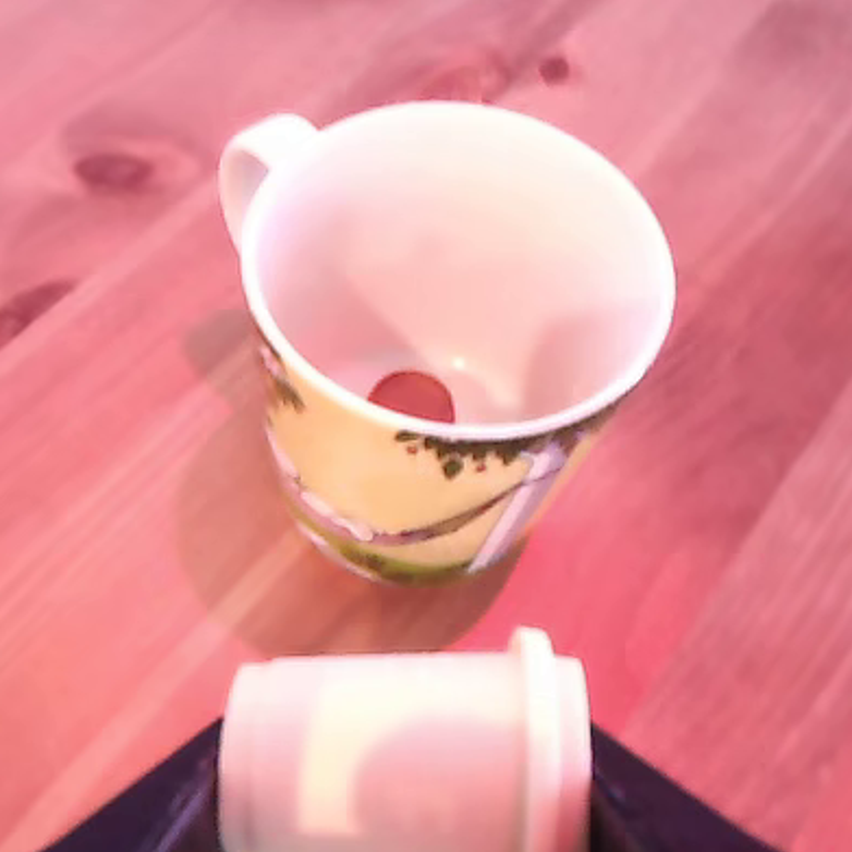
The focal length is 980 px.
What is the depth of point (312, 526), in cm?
23.3
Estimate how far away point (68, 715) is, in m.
0.223
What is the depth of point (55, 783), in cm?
21.7
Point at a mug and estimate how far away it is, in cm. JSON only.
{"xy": [460, 277], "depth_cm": 23.7}
